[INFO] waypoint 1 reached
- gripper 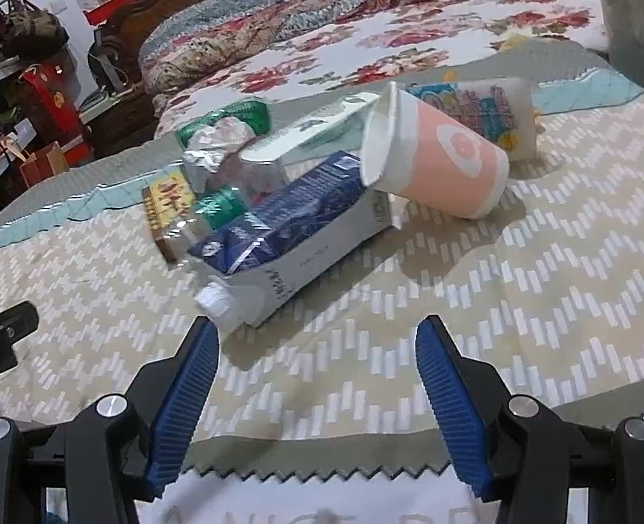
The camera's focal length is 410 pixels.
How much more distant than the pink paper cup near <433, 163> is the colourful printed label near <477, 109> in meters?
About 0.046 m
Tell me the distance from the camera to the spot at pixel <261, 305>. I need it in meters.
About 0.229 m
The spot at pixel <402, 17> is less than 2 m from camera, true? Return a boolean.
True
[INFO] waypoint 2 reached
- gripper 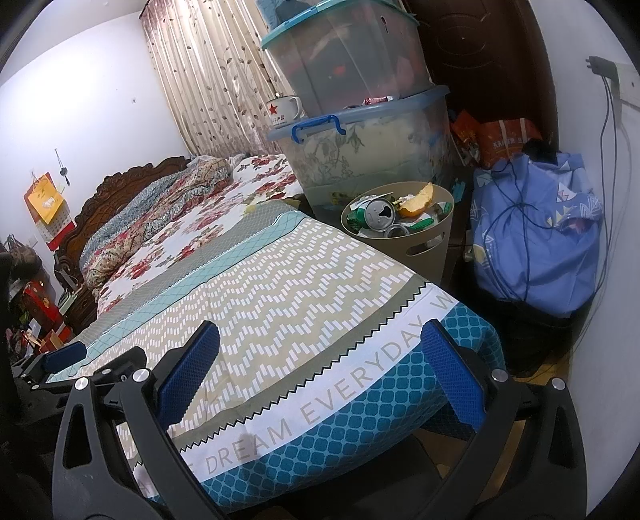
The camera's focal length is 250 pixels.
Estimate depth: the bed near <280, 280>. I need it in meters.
About 0.352 m
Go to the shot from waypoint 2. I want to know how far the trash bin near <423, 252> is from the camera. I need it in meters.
About 0.382 m
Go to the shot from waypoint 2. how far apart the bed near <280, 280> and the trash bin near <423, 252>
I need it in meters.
About 0.233 m
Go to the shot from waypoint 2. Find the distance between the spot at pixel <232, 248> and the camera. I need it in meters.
About 0.520 m
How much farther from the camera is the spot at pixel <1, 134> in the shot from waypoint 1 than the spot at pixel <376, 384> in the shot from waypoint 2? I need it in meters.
1.162 m
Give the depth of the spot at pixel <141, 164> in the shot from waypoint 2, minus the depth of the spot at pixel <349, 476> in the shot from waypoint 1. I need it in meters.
1.725 m
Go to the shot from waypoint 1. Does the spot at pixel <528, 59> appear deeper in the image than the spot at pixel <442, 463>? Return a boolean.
True
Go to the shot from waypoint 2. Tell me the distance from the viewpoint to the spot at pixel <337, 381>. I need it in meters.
About 0.199 m
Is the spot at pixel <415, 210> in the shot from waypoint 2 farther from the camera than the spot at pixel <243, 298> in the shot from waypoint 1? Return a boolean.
True
